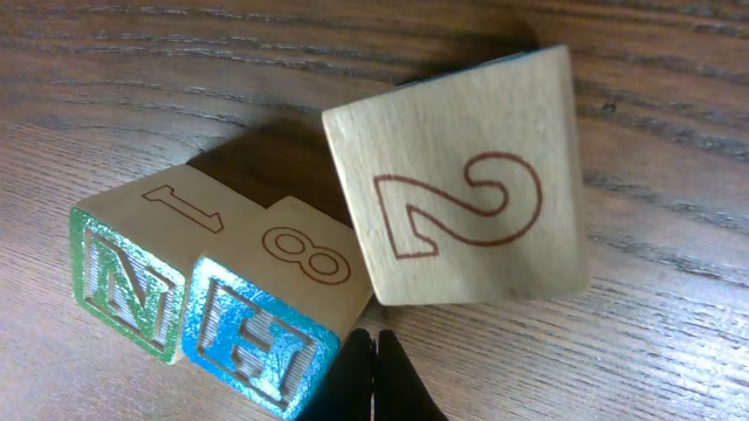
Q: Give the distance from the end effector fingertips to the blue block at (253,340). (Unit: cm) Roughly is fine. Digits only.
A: 3
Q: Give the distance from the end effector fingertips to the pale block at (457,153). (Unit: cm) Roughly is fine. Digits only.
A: 6
